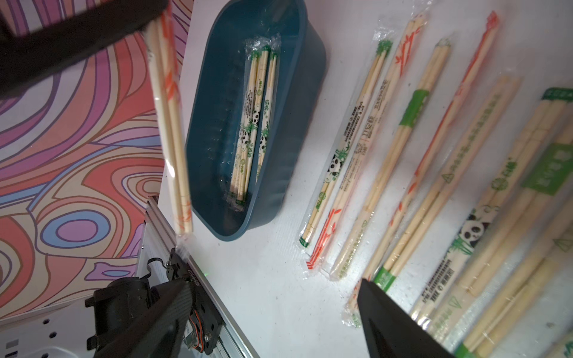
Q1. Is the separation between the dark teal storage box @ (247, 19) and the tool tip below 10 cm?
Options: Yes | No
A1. No

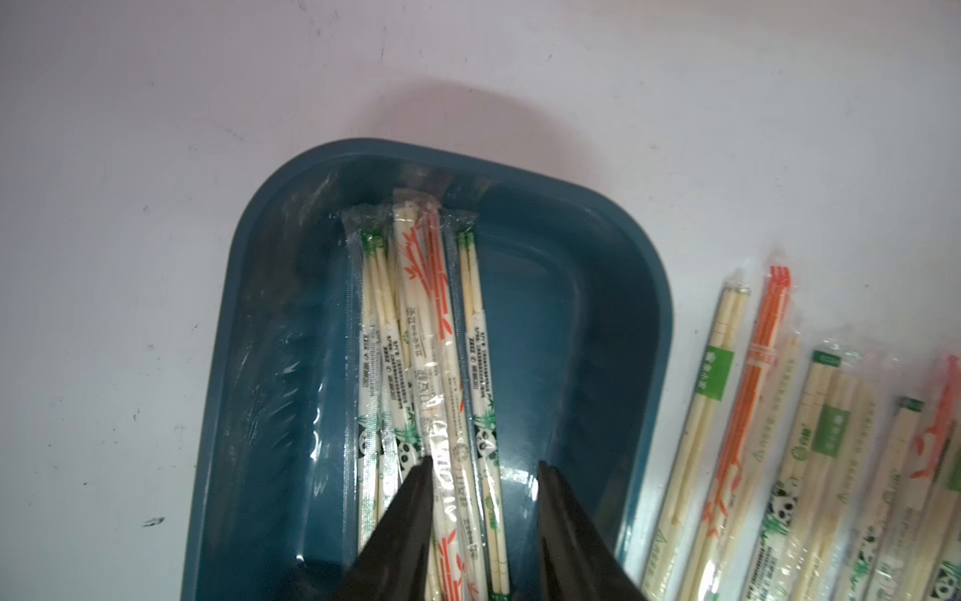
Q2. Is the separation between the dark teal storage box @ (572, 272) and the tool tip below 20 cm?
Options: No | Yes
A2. Yes

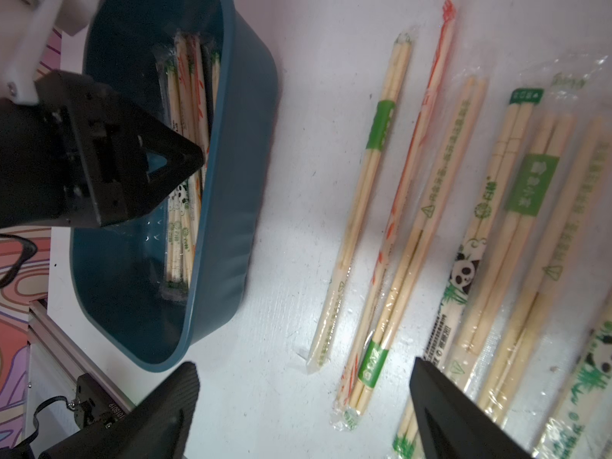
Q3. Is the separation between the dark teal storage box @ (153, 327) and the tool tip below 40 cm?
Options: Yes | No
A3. Yes

